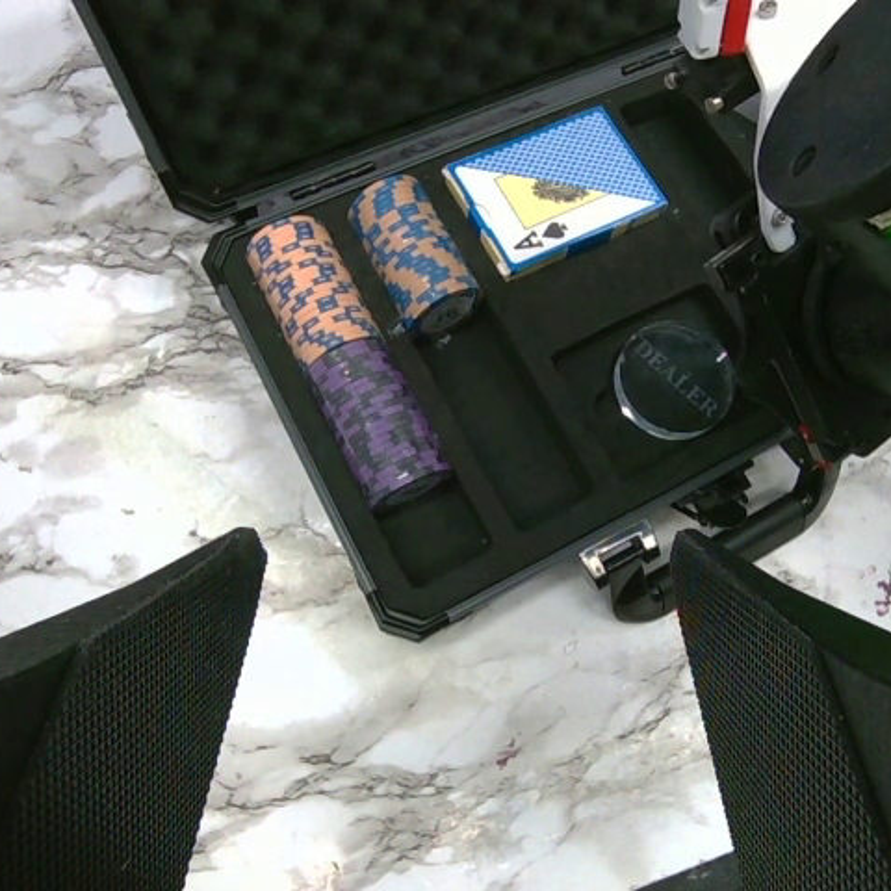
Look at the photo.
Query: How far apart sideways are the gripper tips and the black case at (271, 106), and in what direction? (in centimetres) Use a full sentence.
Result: The off-center distance of the black case at (271, 106) from the gripper centerline is 10.0 cm to the left.
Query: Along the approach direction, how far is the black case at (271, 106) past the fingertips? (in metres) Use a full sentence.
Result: The gripper's remaining advance to be level with the black case at (271, 106) is 0.264 m.
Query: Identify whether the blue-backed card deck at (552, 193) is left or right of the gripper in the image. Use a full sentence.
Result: Horizontally, the blue-backed card deck at (552, 193) is offset from the gripper to the right.
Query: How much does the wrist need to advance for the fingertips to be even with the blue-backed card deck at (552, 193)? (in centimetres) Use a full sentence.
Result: The approach-axis offset between the TCP and the blue-backed card deck at (552, 193) is 23.9 cm.
